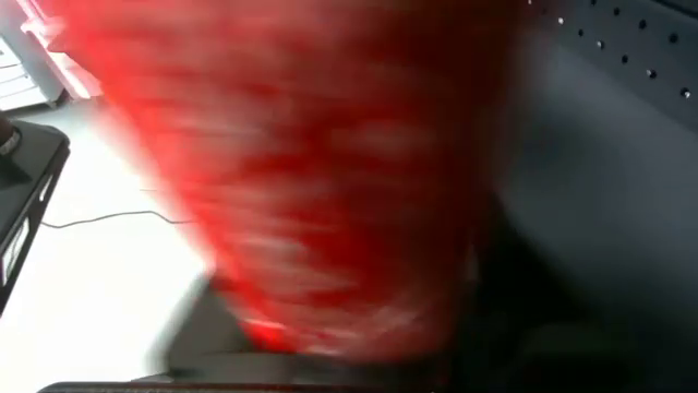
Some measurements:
Measured from the camera, the closer of the surface at (581, 70) and the surface at (673, 170) is the surface at (673, 170).
The camera depth at the surface at (660, 22) is 20.0 centimetres.
Out of the surface at (557, 186) and the surface at (585, 74), closest to the camera is the surface at (557, 186).
Measured from the camera, the closer of the surface at (585, 139) and the surface at (675, 168) is the surface at (675, 168).
